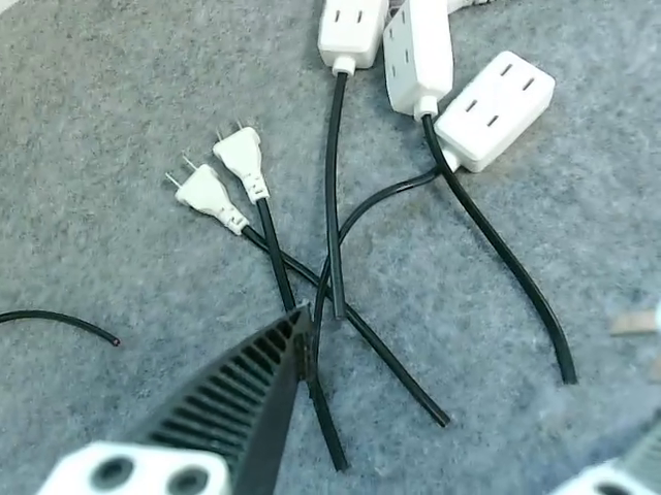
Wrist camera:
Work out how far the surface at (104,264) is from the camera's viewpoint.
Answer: 21.3 cm.
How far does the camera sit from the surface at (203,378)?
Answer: 9.8 cm.
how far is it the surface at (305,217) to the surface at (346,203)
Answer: 1.8 cm.
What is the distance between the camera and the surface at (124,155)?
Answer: 22.2 cm.
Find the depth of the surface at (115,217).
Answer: 21.7 cm.
